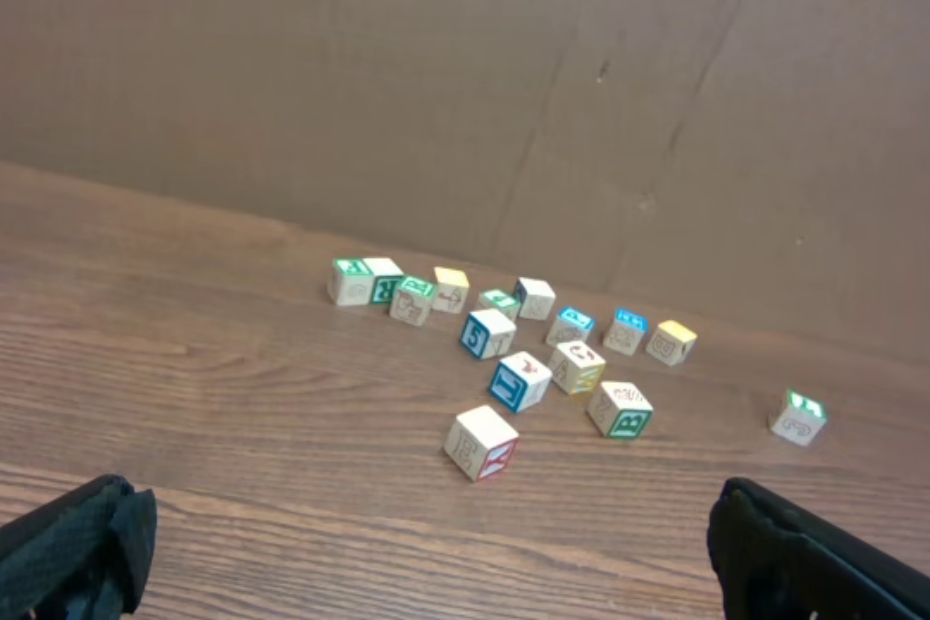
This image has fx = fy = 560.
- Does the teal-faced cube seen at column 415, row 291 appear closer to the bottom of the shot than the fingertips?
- No.
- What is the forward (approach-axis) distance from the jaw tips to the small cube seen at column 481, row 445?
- I'd say 19.5 centimetres.
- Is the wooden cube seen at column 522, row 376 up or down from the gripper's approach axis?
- It's down in the gripper's frame.
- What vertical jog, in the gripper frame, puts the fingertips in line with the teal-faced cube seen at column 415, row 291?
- Move 12.4 centimetres down.
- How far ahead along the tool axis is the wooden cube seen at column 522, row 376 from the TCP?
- Estimated 27.5 centimetres.
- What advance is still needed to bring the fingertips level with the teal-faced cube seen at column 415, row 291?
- 36.7 centimetres.
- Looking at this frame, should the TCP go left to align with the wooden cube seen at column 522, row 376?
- no
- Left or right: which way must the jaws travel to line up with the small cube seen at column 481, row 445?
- I'm going with right.
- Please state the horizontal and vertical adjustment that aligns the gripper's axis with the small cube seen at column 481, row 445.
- Shift 4.2 centimetres right and 14.7 centimetres down.
